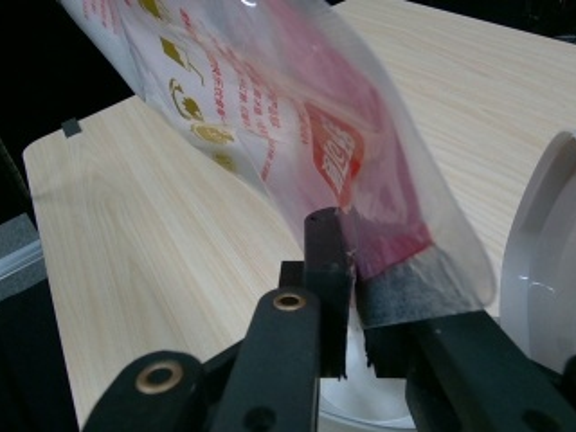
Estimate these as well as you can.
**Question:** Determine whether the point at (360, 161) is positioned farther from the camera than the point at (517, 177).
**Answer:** No

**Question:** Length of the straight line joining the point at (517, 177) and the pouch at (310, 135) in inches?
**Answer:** 11.4 inches

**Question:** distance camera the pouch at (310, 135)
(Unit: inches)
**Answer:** 3.8 inches

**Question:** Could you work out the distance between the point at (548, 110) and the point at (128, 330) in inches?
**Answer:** 16.6 inches

